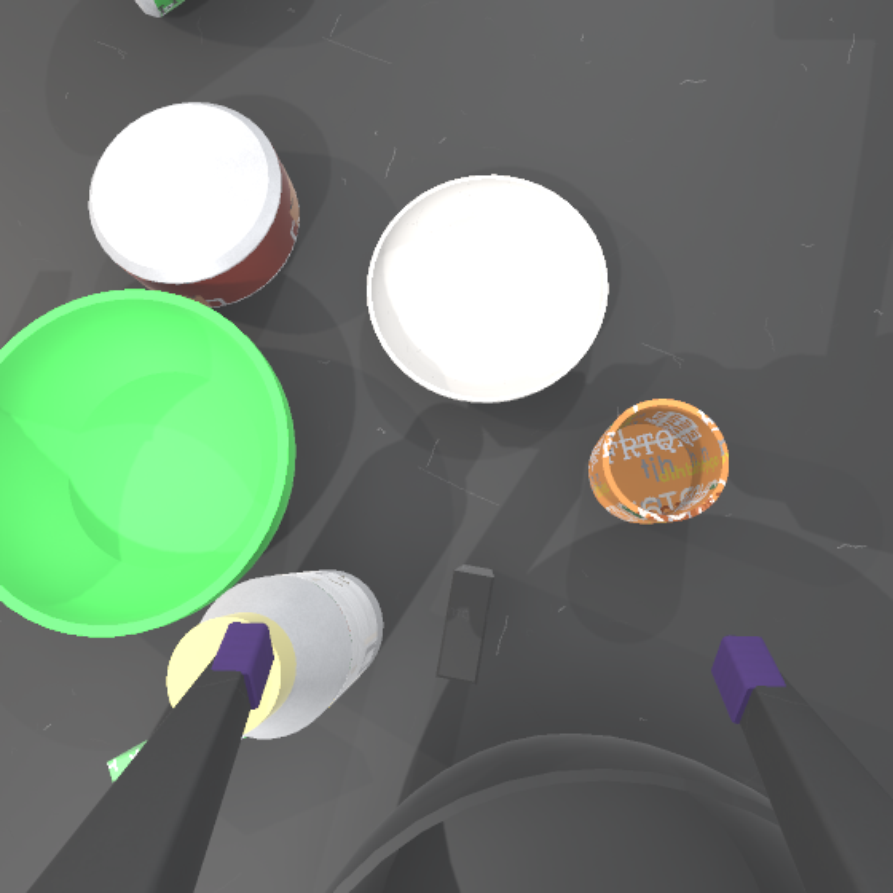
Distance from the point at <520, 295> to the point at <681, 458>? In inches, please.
3.9
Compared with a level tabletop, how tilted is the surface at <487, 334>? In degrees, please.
0
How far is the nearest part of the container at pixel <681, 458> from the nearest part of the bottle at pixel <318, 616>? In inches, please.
4.0
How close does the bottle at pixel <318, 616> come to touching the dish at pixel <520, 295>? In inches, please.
3.3
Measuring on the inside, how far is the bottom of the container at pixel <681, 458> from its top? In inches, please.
1.2
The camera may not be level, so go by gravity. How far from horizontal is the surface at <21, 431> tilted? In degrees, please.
58
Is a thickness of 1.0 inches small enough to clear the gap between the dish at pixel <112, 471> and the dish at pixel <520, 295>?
Yep
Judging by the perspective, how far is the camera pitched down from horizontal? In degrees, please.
80
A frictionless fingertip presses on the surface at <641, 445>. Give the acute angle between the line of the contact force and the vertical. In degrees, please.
0
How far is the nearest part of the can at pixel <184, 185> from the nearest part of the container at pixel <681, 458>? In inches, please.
6.4
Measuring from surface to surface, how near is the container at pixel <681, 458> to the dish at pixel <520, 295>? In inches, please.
1.1
